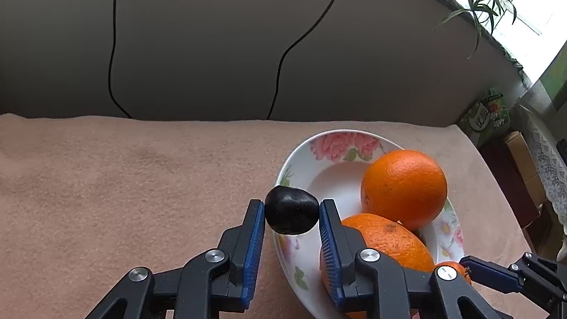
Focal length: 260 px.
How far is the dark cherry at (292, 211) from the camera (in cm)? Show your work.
Actual size ≈ 2.3 cm
Edge pixels: (292, 187), (292, 235)
Size in pixels = 235 − 187 = 48 px
Depth = focal length × actual size / size in pixels = 260 × 2.3 / 48 = 12.5 cm
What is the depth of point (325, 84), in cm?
41.9
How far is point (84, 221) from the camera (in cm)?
12.0
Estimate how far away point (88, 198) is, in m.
0.130
